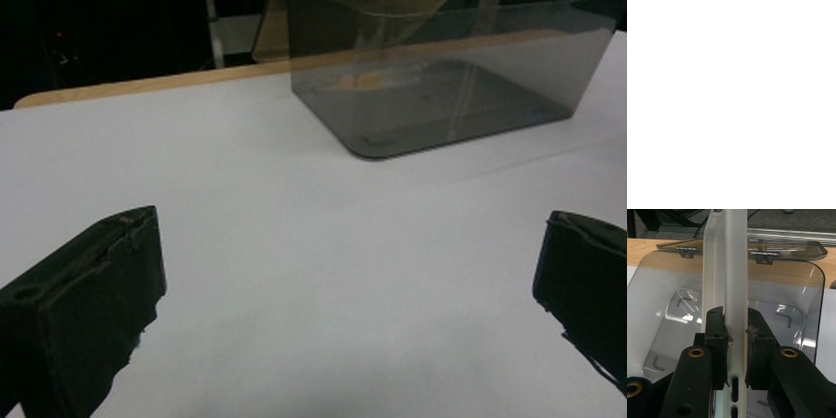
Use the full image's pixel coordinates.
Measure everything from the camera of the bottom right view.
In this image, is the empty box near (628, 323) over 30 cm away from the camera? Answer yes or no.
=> no
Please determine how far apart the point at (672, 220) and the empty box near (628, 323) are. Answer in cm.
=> 136.4
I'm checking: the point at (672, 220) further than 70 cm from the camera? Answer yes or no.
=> yes
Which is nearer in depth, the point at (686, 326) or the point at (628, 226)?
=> point at (686, 326)
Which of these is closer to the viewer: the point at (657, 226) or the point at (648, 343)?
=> point at (648, 343)
